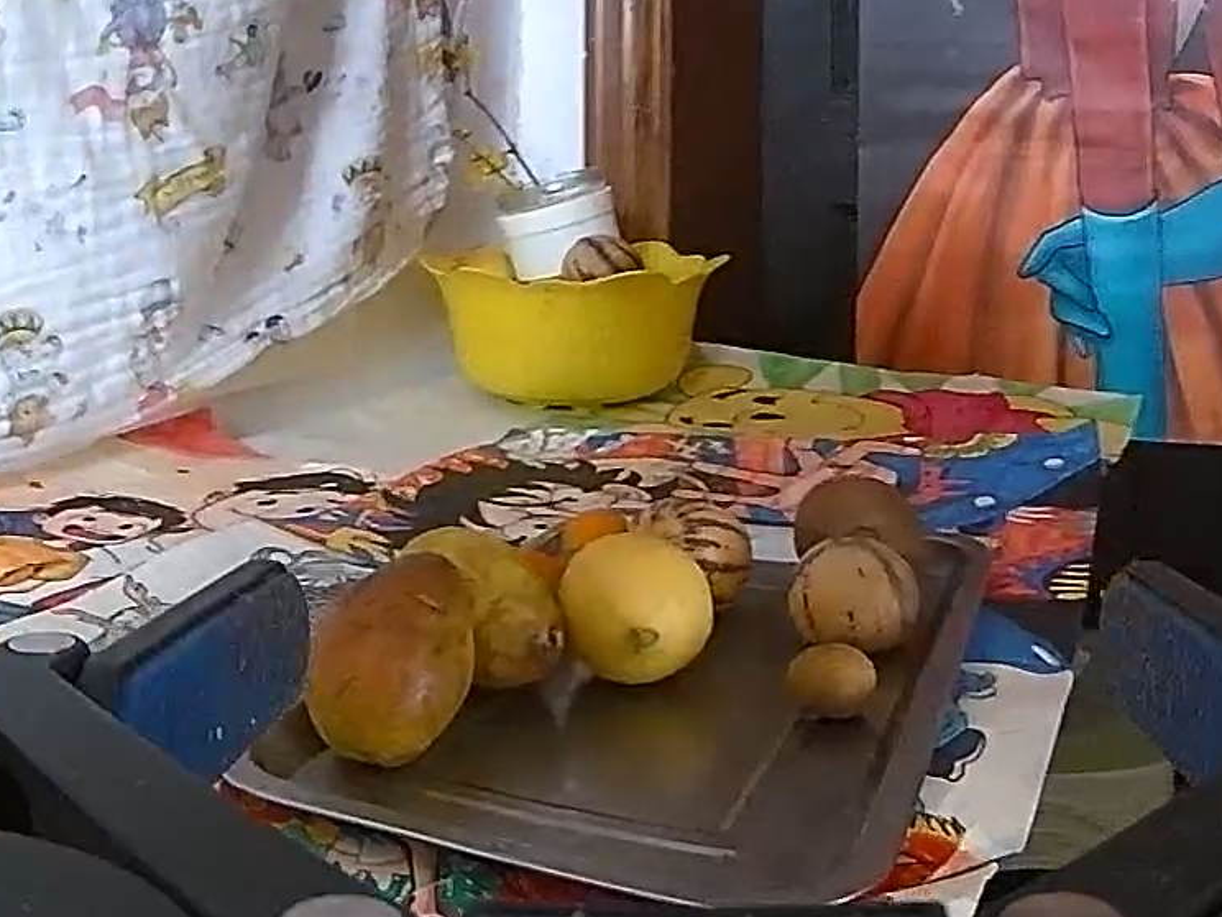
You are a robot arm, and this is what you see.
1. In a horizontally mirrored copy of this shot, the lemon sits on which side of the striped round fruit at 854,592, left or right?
Right
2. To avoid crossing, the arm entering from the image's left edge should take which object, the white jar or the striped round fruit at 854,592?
The white jar
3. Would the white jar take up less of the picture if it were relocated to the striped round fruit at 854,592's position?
No
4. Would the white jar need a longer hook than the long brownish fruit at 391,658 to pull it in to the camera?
Yes
